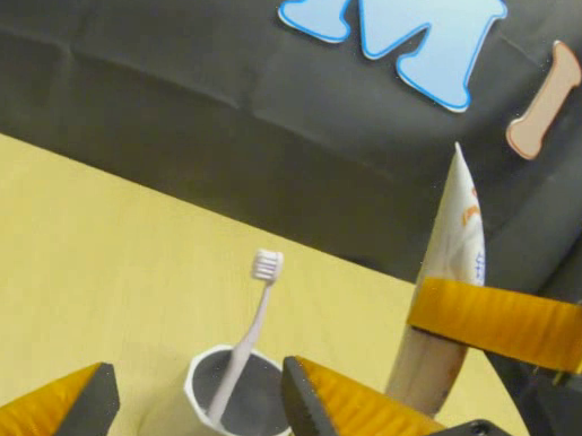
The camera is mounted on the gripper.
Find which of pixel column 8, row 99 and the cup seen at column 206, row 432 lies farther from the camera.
Pixel column 8, row 99
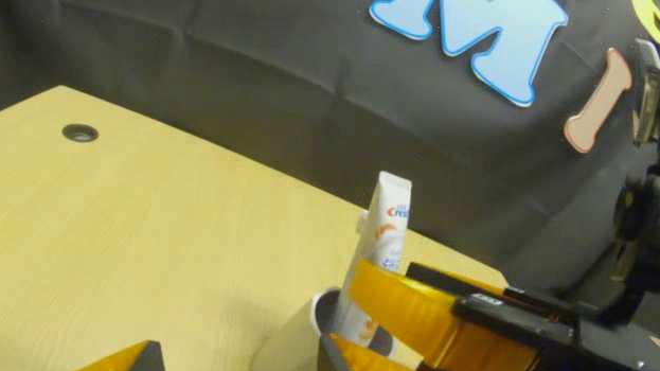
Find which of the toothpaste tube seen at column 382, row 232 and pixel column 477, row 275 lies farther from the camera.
Pixel column 477, row 275
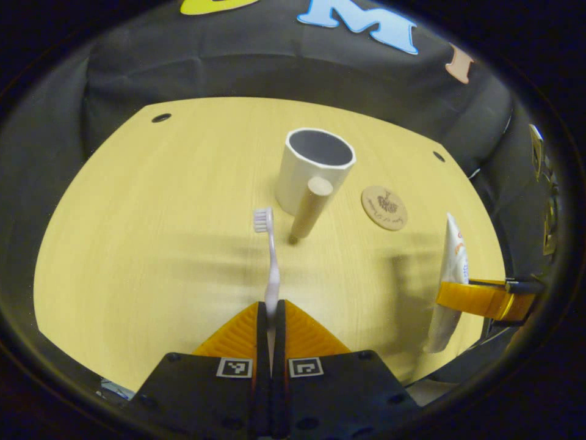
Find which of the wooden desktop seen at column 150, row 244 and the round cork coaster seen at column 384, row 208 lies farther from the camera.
The round cork coaster
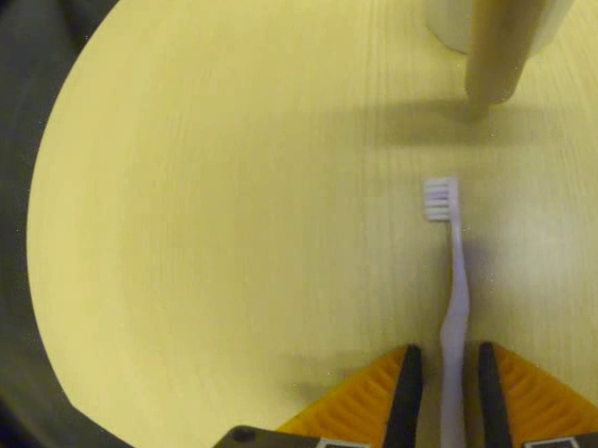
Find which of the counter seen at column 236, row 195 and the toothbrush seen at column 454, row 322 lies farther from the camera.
The counter
